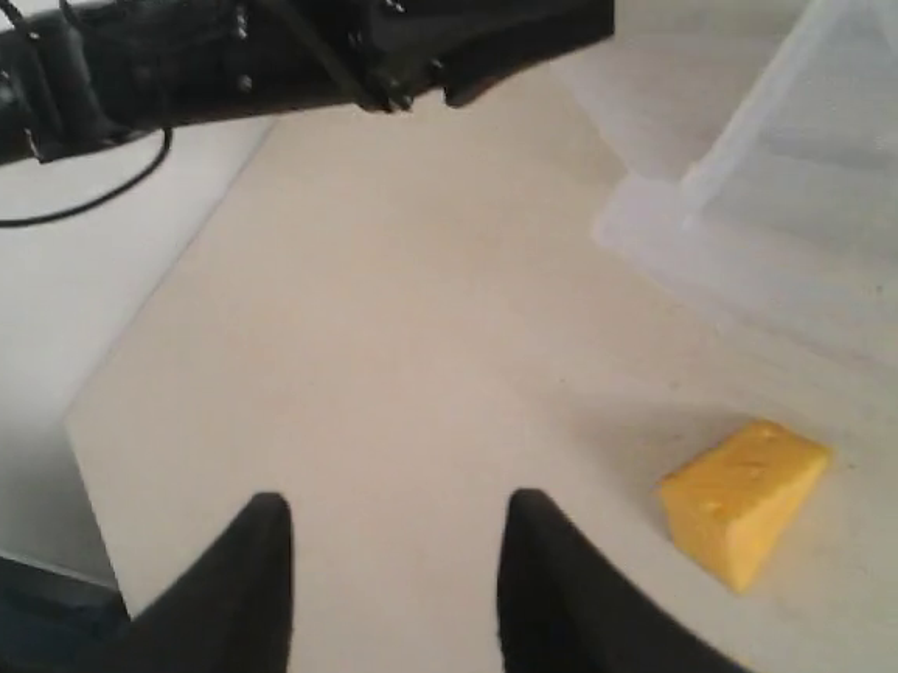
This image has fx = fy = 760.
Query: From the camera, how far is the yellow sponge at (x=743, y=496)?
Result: 30.1 centimetres
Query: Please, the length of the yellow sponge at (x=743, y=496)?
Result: 7.1 centimetres
